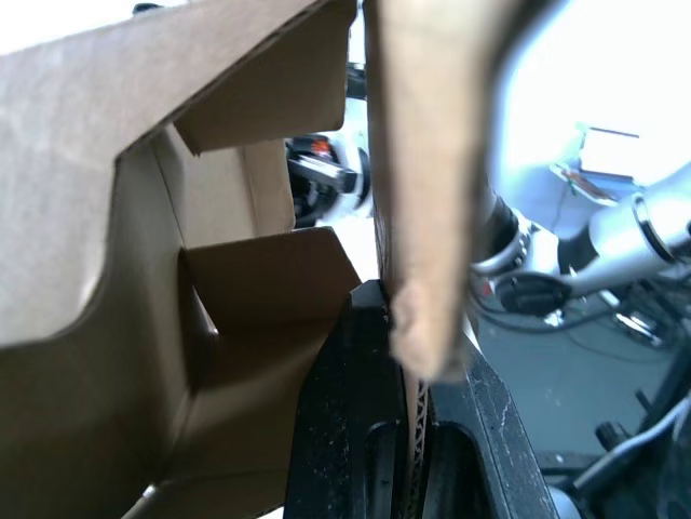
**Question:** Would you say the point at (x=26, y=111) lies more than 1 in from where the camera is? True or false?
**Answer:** true

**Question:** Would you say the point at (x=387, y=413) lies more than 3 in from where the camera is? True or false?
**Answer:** false

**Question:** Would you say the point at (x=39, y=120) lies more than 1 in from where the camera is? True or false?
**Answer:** true

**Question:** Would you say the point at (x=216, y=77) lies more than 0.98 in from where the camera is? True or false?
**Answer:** true

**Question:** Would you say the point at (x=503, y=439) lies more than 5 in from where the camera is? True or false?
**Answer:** false

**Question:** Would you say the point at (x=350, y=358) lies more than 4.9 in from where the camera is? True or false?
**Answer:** false

